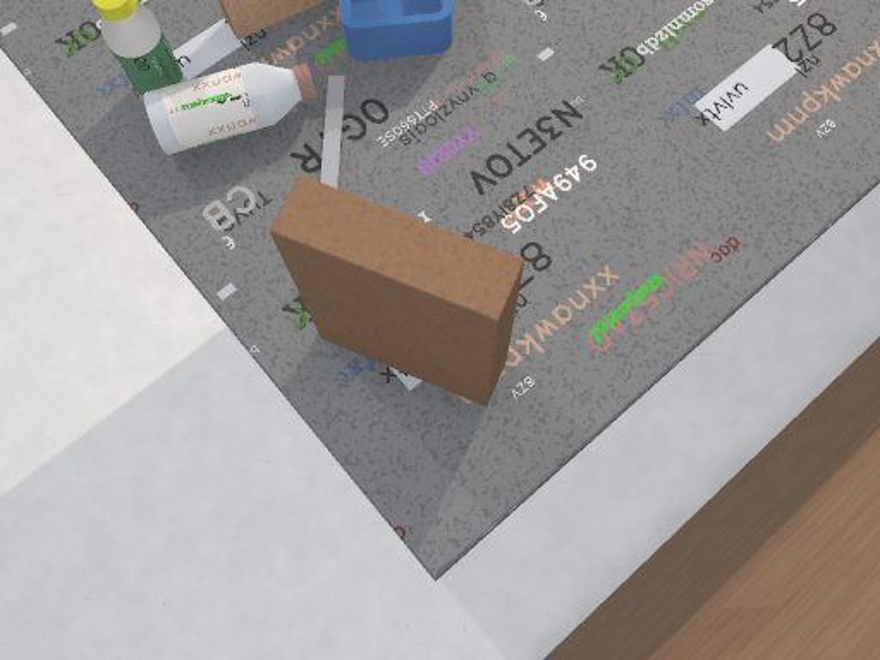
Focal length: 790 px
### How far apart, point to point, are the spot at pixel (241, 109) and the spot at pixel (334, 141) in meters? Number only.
0.082

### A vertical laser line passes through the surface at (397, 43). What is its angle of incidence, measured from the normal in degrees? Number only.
90

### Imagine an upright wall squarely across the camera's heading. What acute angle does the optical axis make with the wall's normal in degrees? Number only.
70

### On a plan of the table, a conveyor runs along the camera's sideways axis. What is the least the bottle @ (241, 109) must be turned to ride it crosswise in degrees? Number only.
76

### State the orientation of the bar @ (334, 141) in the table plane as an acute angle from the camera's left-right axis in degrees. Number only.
89

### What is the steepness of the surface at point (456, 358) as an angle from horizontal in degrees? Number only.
90

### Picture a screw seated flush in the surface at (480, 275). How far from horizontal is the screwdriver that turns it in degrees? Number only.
90

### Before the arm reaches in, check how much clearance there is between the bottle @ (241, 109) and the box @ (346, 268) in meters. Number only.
0.167

